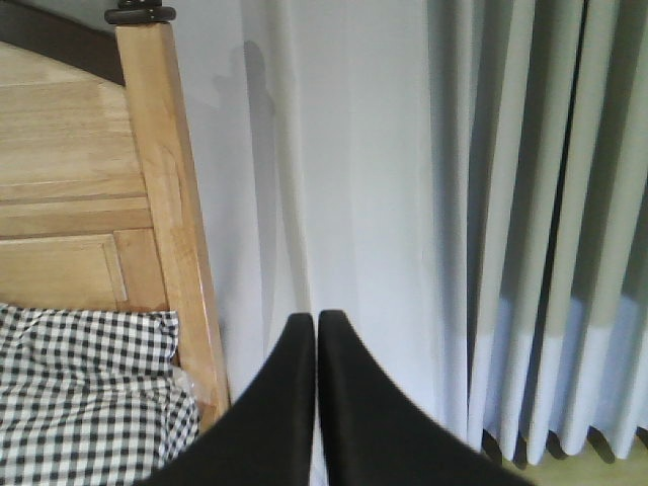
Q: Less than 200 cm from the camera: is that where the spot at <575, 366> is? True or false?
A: true
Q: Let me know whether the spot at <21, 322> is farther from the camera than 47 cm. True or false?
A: true
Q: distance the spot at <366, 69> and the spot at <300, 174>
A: 19.8 cm
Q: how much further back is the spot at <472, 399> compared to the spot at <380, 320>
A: 19.1 cm
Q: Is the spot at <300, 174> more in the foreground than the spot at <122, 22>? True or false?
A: false
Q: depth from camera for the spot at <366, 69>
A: 79.9 cm
